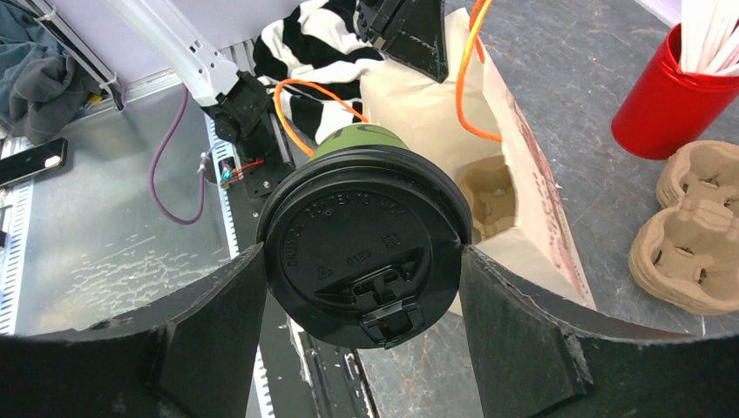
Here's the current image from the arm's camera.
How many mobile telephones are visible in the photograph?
One
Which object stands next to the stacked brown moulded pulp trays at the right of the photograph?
A red cylindrical container
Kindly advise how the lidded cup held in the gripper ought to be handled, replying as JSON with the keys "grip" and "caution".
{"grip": "Hold the cup steadily around its sides with gentle, even pressure.", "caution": "Keep it upright where possible and avoid squeezing, as the lid may come off and any contents may spill."}
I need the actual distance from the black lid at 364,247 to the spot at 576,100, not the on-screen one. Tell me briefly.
Just about 61 cm.
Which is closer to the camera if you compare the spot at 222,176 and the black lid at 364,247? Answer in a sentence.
The black lid at 364,247 is the nearer one.
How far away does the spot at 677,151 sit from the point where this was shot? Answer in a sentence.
It's 47 cm away.
